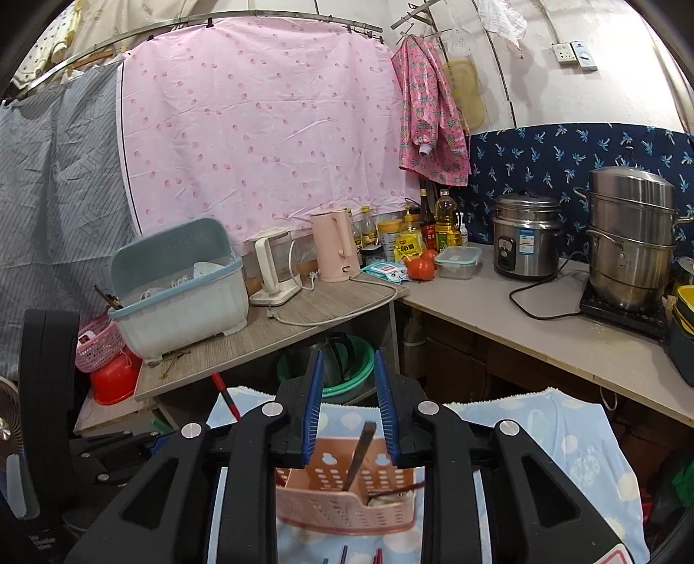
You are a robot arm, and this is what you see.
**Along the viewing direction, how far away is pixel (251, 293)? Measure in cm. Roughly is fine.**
approx. 89 centimeters

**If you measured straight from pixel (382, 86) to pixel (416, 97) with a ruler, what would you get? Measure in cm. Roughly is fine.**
approx. 21 centimeters

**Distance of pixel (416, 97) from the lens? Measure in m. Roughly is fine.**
approx. 0.88 meters

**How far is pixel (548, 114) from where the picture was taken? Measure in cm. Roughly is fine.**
approx. 66 centimeters

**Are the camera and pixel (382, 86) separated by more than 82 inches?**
nope

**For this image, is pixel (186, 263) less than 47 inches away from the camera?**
yep

